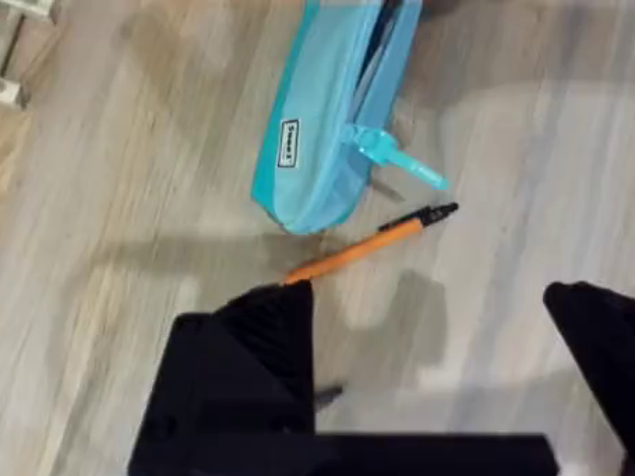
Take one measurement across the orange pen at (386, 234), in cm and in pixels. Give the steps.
Actual size ≈ 14.7 cm
Edge pixels: (284, 281), (457, 203)
Size in pixels = √((457 - 284)² + (281 - 203)²) = 190 px
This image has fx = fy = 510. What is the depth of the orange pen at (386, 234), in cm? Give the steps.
Distance from the camera = focal length × actual size / size in pixels = 510 × 14.7 / 190 = 39.5 cm
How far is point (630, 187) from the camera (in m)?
0.422
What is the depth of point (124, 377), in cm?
37.0
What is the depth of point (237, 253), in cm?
38.2
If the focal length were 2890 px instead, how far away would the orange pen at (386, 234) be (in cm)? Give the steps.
Distance from the camera = focal length × actual size / size in pixels = 2890 × 14.7 / 190 = 223.6 cm
